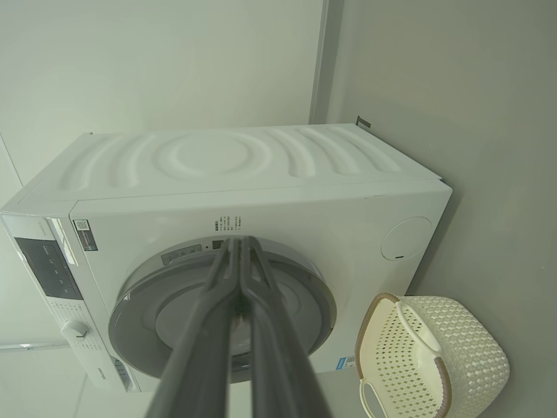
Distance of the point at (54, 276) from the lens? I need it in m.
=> 0.471
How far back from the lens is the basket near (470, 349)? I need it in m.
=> 0.451
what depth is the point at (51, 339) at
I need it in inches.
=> 49.3
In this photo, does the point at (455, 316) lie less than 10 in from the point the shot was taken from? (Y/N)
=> N
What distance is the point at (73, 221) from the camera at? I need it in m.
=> 0.410
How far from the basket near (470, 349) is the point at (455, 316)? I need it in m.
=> 0.051
